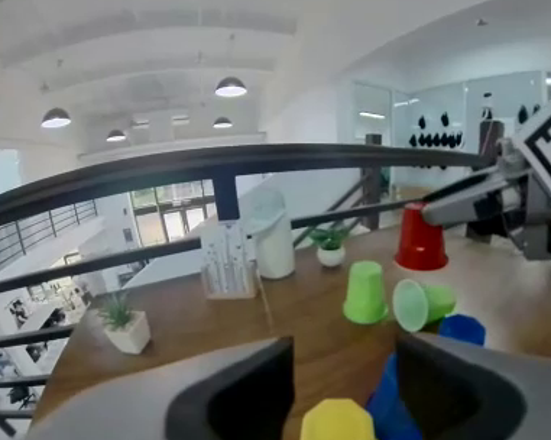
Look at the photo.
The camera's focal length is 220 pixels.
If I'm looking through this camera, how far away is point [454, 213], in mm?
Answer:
174 millimeters
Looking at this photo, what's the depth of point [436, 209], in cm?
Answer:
19.0 centimeters
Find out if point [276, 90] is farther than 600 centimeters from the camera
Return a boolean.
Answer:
false
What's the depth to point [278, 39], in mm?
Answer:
3543 millimeters
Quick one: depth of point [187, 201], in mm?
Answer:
5602 millimeters
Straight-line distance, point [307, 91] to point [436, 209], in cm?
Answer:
386.3 centimeters
